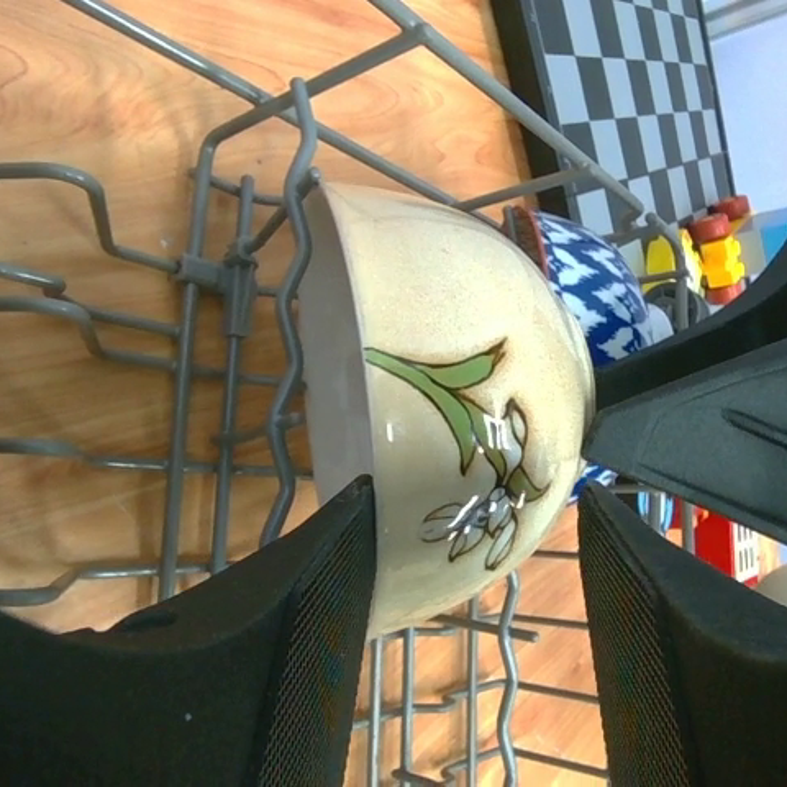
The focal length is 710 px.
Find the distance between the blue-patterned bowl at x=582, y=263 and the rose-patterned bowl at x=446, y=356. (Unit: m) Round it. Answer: 0.08 m.
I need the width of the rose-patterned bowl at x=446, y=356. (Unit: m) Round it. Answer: 0.07 m.
